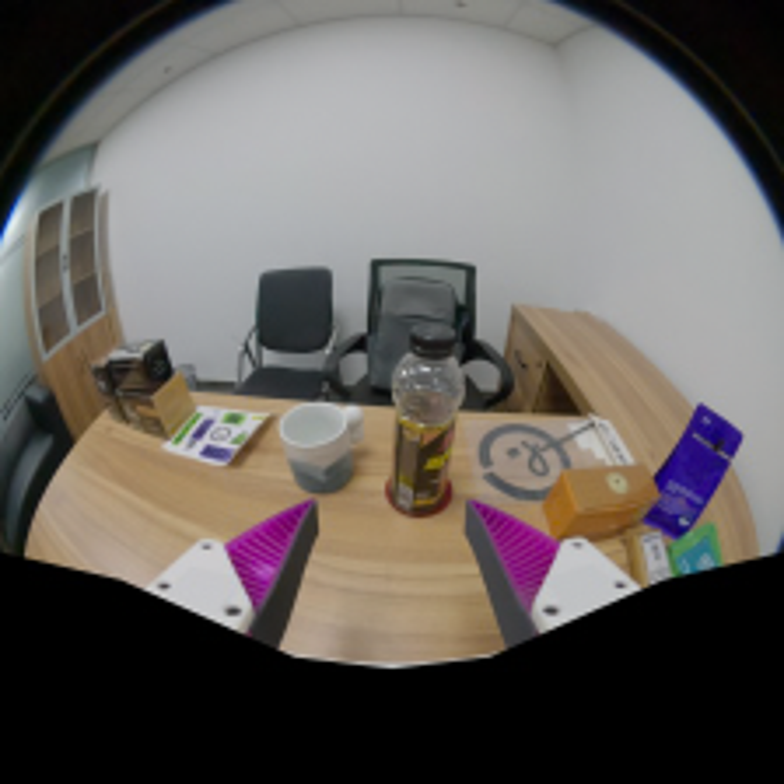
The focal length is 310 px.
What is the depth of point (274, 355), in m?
1.739
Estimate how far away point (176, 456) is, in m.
0.416
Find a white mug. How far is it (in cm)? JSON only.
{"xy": [323, 460], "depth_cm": 35.2}
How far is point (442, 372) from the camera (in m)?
0.266
